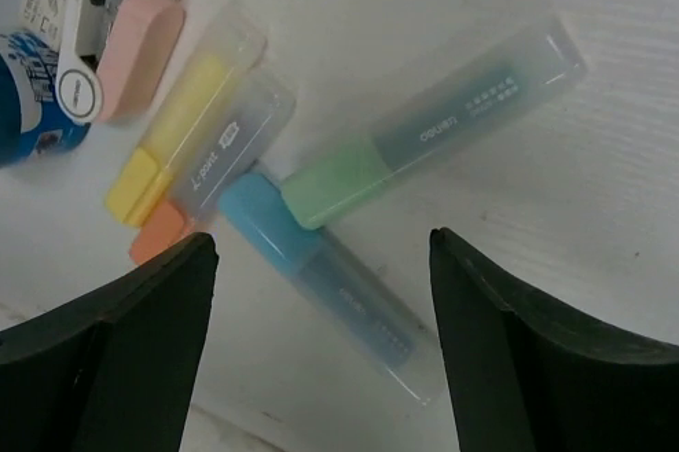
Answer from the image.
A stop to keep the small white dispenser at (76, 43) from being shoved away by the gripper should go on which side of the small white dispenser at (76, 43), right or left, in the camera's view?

left

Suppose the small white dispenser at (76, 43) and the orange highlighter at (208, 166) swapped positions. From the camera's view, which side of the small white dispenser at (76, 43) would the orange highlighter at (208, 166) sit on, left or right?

left

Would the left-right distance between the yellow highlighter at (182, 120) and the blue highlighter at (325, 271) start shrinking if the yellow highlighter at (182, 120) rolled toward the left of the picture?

no

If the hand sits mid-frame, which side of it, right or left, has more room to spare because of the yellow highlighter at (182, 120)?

right

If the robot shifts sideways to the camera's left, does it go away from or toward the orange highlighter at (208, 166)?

toward

